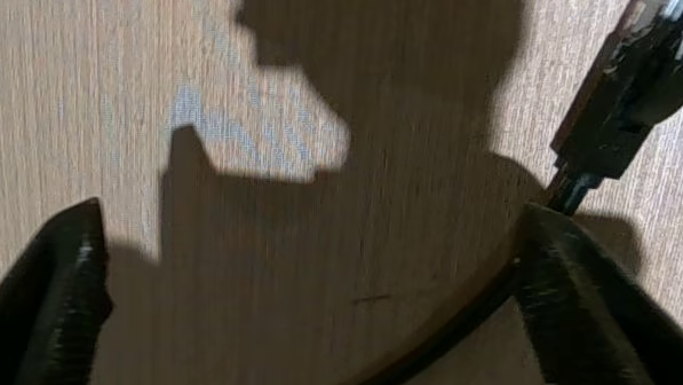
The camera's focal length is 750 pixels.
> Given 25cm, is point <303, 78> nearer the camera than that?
yes
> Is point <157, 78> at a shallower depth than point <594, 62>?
no
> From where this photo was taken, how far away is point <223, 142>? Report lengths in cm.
about 19.2cm
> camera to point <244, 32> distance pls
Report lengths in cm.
about 18.4cm
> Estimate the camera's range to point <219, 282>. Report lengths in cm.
about 20.2cm
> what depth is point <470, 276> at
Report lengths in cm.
about 17.7cm
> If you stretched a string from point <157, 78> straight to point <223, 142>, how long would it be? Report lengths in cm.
about 2.5cm
